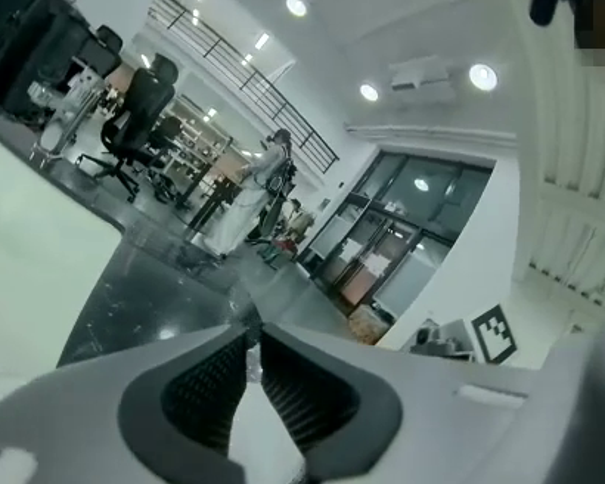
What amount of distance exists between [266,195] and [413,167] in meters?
4.829

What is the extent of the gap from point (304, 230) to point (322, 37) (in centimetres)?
525.8

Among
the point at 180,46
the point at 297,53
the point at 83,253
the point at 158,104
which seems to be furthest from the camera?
the point at 297,53

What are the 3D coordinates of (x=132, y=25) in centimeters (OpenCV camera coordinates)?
(-233.9, -320.1, 171.7)

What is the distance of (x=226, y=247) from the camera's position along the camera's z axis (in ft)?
7.057

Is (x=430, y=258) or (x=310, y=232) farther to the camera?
(x=310, y=232)

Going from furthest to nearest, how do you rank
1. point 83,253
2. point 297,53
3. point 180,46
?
point 297,53, point 180,46, point 83,253

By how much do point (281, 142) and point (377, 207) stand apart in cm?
399.5

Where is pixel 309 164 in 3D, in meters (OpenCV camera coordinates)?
(0.252, -2.323, 6.508)

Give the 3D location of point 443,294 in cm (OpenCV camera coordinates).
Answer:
(233.5, 88.5, 353.6)

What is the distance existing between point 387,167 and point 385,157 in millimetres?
429

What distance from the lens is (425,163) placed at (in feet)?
17.144

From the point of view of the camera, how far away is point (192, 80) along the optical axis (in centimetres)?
422.6

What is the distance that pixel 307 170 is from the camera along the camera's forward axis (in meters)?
6.482

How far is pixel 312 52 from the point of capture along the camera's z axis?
4968mm

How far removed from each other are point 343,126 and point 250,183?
5.885 meters

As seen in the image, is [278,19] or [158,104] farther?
[278,19]

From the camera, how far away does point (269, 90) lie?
5230mm

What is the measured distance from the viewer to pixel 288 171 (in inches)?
85.28

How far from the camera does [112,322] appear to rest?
0.515 ft

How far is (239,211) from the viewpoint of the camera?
6.838 feet

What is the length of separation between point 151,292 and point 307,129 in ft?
22.305
